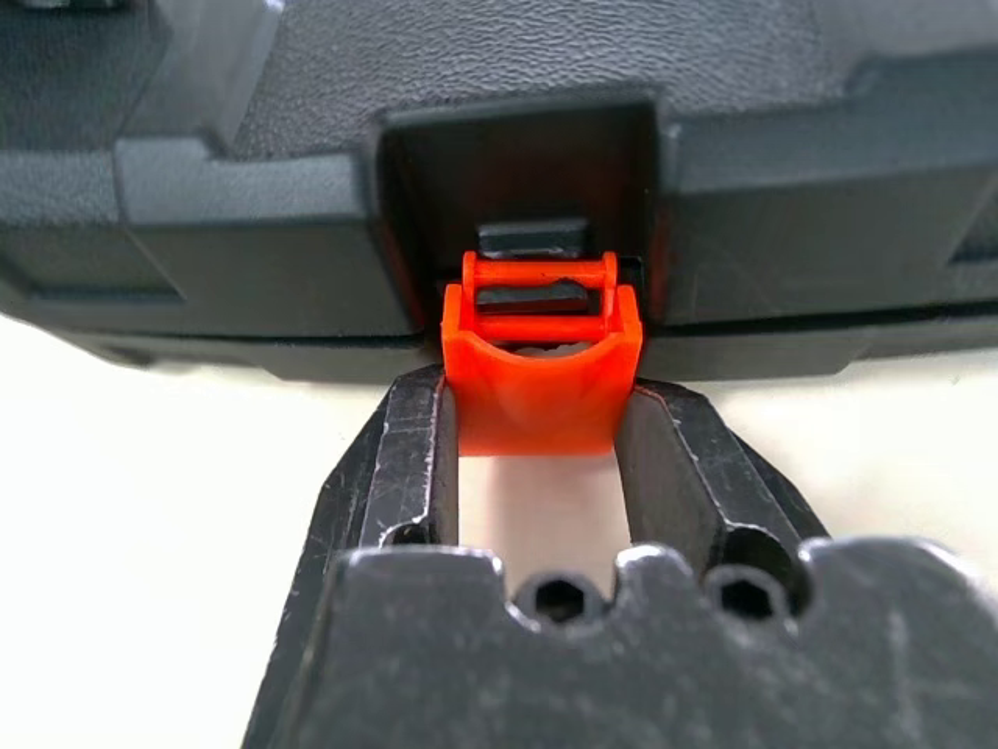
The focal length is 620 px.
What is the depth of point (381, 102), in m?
0.07
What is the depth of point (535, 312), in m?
0.09
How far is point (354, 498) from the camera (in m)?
0.07
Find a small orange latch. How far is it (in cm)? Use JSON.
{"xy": [541, 367], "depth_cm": 8.4}
